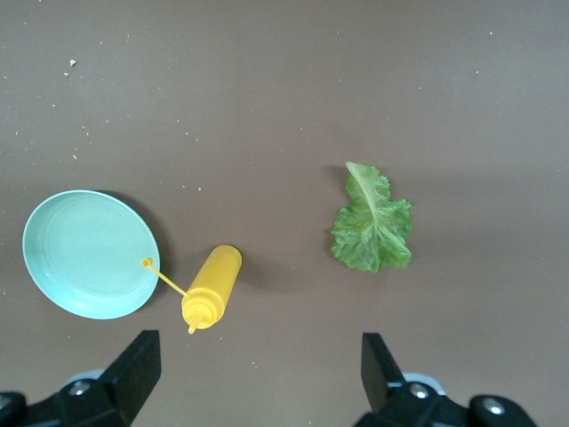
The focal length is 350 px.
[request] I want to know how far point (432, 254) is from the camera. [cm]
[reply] 50.1 cm
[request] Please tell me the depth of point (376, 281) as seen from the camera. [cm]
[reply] 51.5 cm
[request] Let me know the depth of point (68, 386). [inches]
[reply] 4.1 in
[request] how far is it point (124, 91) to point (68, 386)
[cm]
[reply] 43.7 cm
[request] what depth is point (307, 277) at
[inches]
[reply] 20.3 in
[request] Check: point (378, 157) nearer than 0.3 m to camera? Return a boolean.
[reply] False
